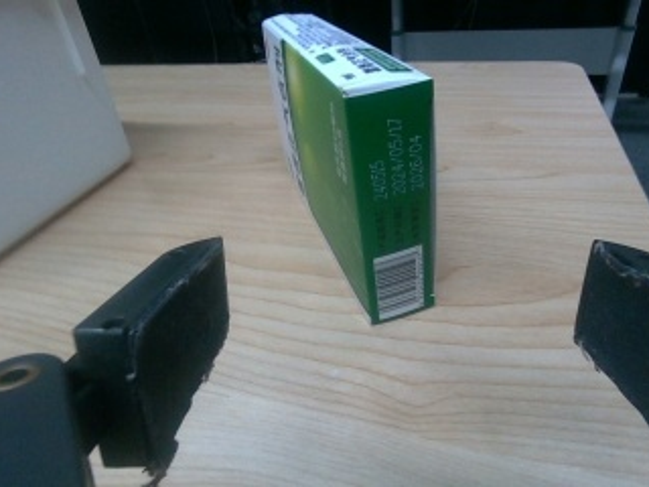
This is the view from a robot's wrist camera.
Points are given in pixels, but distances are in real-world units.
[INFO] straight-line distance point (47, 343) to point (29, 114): 0.135 metres
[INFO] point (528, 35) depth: 1.520 metres
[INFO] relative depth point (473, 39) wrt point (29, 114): 1.321 metres
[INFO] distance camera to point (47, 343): 0.188 metres
